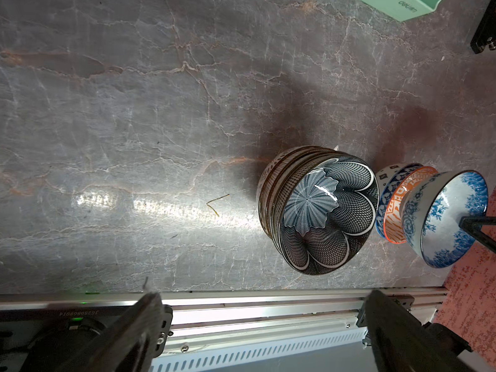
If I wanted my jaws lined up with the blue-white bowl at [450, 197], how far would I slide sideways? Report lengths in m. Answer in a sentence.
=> The lateral move that lines the hand up with the blue-white bowl at [450, 197] is 0.246 metres right.
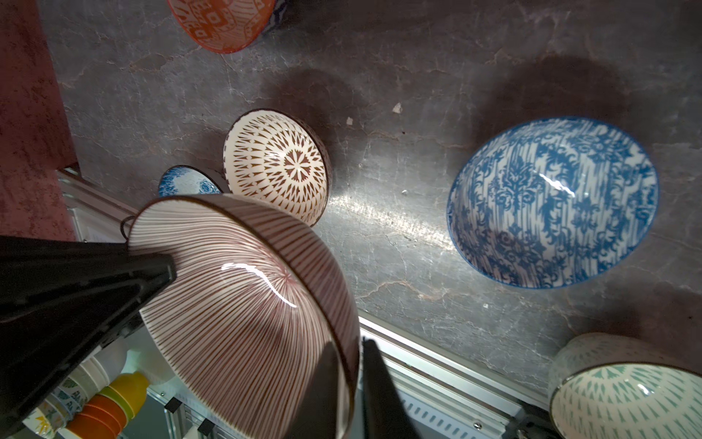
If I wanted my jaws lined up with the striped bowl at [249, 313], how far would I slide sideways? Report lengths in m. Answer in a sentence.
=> The lateral move that lines the hand up with the striped bowl at [249, 313] is 0.059 metres left.
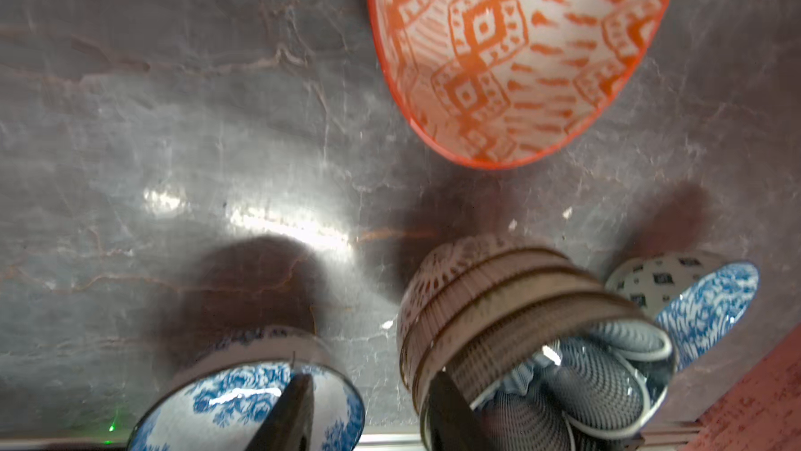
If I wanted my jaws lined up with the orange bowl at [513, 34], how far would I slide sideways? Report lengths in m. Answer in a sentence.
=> The lateral move that lines the hand up with the orange bowl at [513, 34] is 0.070 metres right.
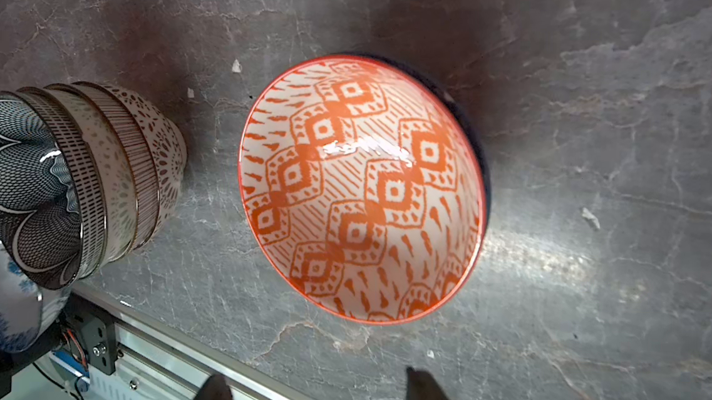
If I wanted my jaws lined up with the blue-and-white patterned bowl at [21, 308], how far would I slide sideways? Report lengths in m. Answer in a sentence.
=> The lateral move that lines the hand up with the blue-and-white patterned bowl at [21, 308] is 0.266 metres left.
